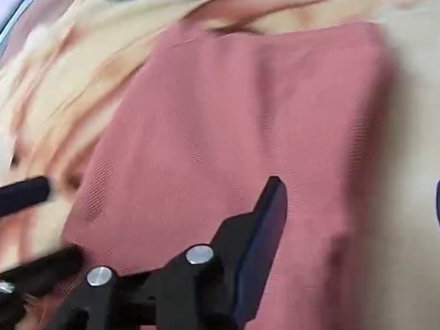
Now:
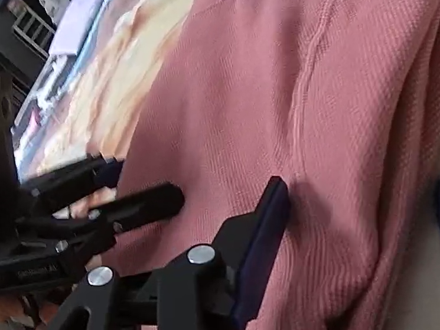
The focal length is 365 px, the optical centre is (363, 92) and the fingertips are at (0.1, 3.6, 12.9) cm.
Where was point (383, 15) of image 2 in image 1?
[341, 74]
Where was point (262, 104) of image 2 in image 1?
[239, 131]
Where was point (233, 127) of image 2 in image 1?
[211, 146]
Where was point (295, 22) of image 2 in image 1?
[265, 72]
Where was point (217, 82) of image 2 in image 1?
[191, 107]
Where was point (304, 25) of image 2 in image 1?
[271, 72]
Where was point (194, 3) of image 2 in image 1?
[159, 37]
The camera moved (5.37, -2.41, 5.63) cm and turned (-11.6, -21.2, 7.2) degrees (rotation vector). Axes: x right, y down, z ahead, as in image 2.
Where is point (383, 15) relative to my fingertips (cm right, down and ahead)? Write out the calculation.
Match in image 1: (341, 74)
Lens distortion: small
Corrected for the turn = (341, 74) rotated by (11.6, 21.2, -7.2) degrees = (474, -11)
Shift in x = 474 − 383 = 91 px
Pixels from centre = 474 − 363 = 111 px
Depth = (focal length × move right − pixels from centre × move ahead) ÷ shift = (365 × 5.37 − 111 × 5.63) ÷ 91 = (1960.05 − 624.93) ÷ 91 = 1335.12 ÷ 91 = 14.7 cm
Right of the camera = (x − centre x) × depth ÷ focal length = (383 − 363) × 14.7 ÷ 365 = 0.8 cm
Down from the camera = (y − centre y) × depth ÷ focal length = (15 − 92) × 14.7 ÷ 365 = -3.1 cm
Offset = (right, down, depth) − fingertips = (0.8, -3.1, 14.7) − (0.1, 3.6, 12.9) = (0.7, -6.7, 1.8) cm
If I closed now, would that point be between the fingertips? no
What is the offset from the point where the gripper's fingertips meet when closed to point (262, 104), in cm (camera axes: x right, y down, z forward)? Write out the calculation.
Match in image 1: (239, 131)
Lens distortion: small
Corrected for the turn = (239, 131) rotated by (11.6, 21.2, -7.2) degrees = (380, 62)
Shift in x = 380 − 262 = 118 px
Pixels from centre = 380 − 363 = 17 px
Depth = (focal length × move right − pixels from centre × move ahead) ÷ shift = (365 × 5.37 − 17 × 5.63) ÷ 118 = (1960.05 − 95.71) ÷ 118 = 1864.34 ÷ 118 = 15.8 cm
Right of the camera = (x − centre x) × depth ÷ focal length = (262 − 363) × 15.8 ÷ 365 = -4.4 cm
Down from the camera = (y − centre y) × depth ÷ focal length = (104 − 92) × 15.8 ÷ 365 = 0.5 cm
Offset = (right, down, depth) − fingertips = (-4.4, 0.5, 15.8) − (0.1, 3.6, 12.9) = (-4.5, -3.1, 2.9) cm
If I closed now, would that point be between the fingertips? no
